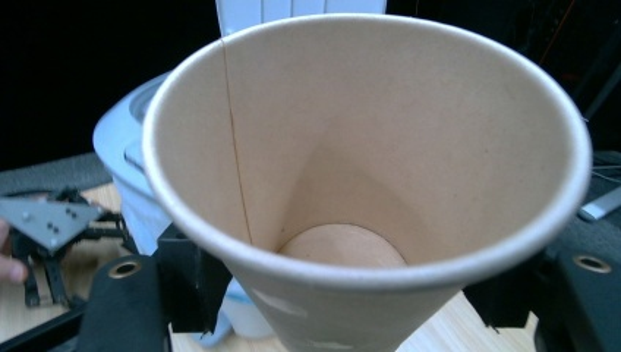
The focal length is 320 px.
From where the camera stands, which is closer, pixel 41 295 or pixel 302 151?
pixel 302 151

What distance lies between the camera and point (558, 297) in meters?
0.06

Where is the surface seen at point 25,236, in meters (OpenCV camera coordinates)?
(-0.292, 0.062, 0.325)

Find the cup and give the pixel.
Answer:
[381,147]

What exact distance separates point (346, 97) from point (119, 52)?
4.985 feet

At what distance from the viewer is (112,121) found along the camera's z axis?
239 millimetres

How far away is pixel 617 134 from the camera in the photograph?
157.5cm

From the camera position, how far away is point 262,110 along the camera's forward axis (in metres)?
0.09

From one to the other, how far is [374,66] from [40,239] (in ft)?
1.22

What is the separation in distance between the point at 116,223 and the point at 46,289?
9.8 centimetres

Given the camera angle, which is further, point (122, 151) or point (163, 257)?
point (122, 151)

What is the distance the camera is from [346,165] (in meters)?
0.13

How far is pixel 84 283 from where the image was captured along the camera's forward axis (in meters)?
0.40

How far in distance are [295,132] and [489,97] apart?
0.195 ft

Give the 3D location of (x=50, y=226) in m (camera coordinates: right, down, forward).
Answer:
(-0.264, 0.051, 0.322)

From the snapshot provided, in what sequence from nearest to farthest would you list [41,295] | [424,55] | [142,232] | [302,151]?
[424,55]
[302,151]
[142,232]
[41,295]

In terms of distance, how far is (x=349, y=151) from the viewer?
4.93 inches

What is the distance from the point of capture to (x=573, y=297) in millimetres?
56
